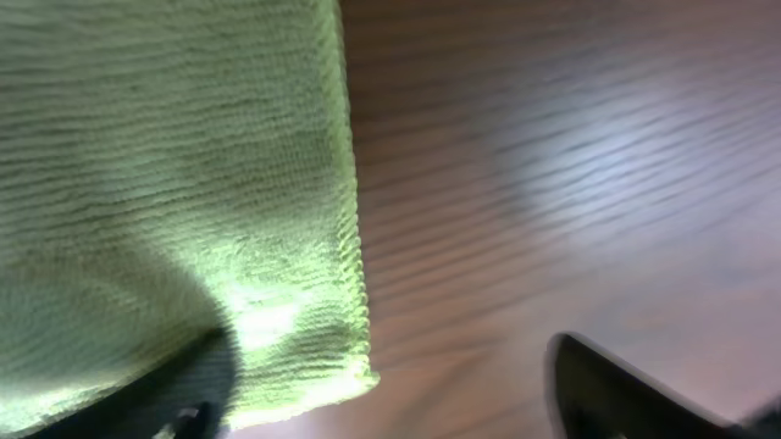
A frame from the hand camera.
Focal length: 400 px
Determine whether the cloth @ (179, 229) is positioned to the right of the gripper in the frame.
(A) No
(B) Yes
(A) No
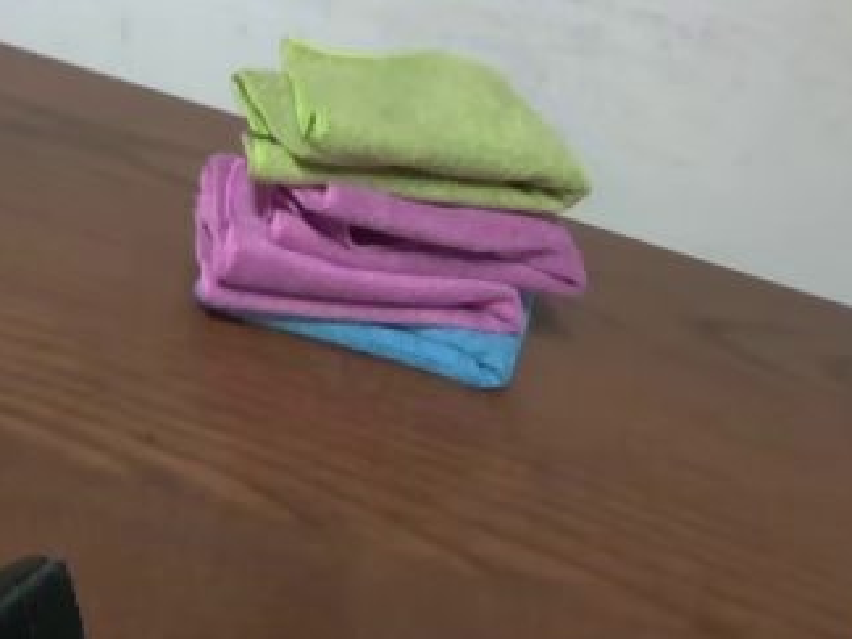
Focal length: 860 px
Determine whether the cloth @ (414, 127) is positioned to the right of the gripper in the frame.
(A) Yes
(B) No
(B) No
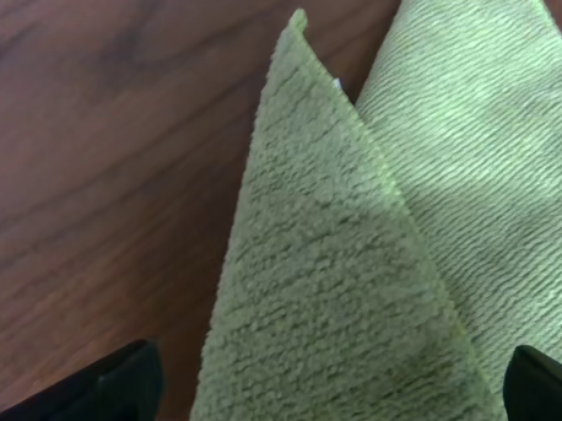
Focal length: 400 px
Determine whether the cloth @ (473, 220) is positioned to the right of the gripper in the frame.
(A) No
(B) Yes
(B) Yes
